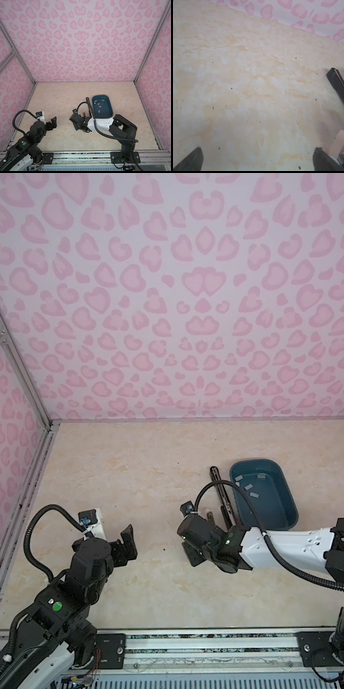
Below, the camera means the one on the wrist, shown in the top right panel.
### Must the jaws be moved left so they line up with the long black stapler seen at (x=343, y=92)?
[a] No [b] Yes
[a]

